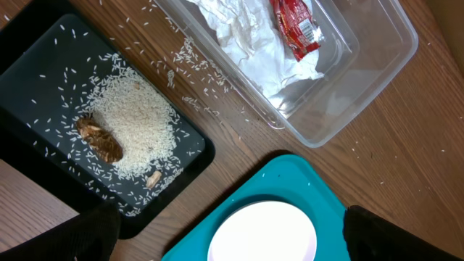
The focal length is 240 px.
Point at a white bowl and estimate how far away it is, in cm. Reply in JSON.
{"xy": [266, 233], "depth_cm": 39.3}
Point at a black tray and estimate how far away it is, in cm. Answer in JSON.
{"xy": [36, 58], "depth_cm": 28.1}
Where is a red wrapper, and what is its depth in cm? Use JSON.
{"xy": [300, 30], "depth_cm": 31.5}
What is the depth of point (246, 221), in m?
0.380
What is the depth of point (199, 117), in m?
0.340
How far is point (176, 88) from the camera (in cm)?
32.5
